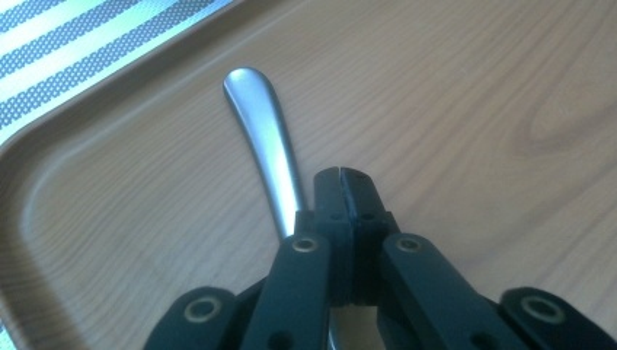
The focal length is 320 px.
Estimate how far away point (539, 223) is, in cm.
11.7
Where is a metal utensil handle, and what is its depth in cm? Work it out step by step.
Location: (265, 137)
Endpoints: (255, 155), (289, 142)
Apparent size = sqrt((289 - 255)**2 + (155 - 142)**2) = 36 px
Actual size ~ 1.4 cm
Distance from the camera = focal length * actual size / apparent size = 320 * 1.4 / 36 = 12.4 cm
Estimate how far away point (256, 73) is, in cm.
12.9
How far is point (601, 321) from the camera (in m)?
0.107
